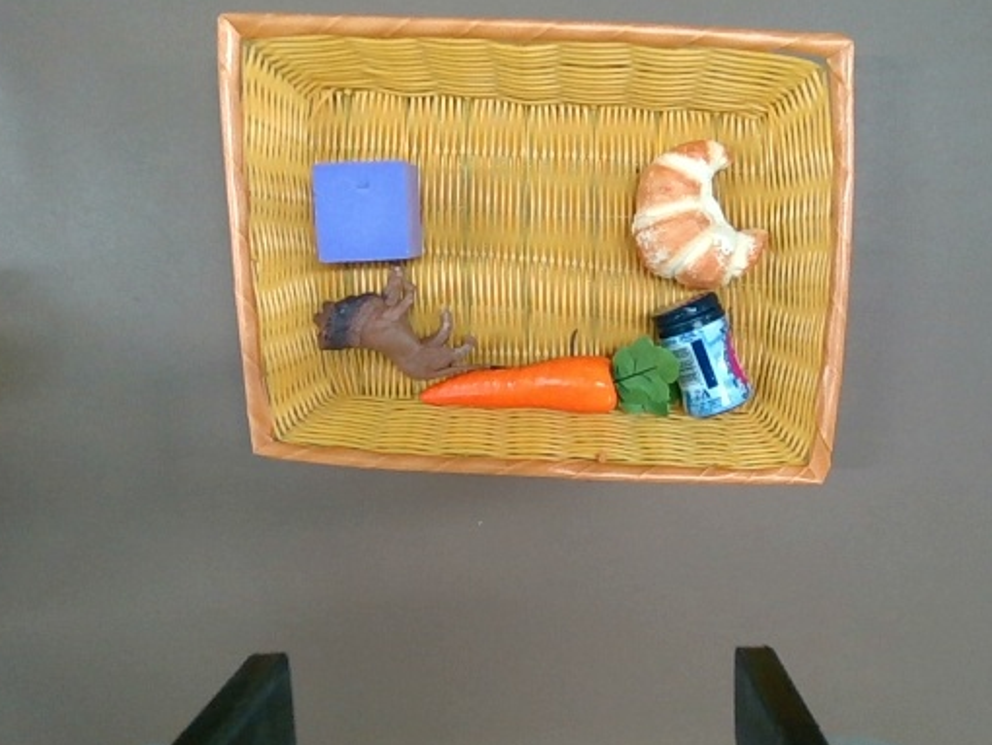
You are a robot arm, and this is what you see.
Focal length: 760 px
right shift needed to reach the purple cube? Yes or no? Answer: No.
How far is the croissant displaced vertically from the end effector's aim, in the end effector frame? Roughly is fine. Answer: 11 centimetres up.
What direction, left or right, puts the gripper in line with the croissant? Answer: Right.
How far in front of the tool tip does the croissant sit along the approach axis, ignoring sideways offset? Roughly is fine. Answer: 35 centimetres.
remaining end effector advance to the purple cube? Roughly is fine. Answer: 34 centimetres.
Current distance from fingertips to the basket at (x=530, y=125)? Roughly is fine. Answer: 44 centimetres.
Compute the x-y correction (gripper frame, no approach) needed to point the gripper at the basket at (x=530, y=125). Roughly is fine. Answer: 1 centimetre left, 20 centimetres up.
